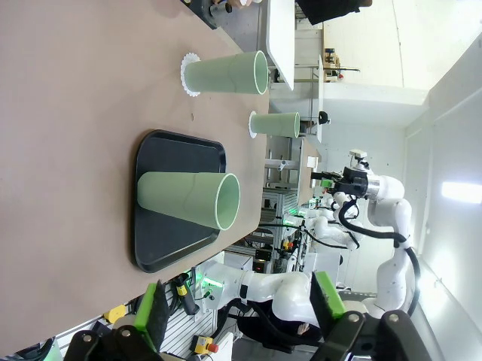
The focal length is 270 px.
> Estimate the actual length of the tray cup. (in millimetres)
170 mm
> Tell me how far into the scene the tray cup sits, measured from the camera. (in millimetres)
384 mm
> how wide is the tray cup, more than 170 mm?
Nope
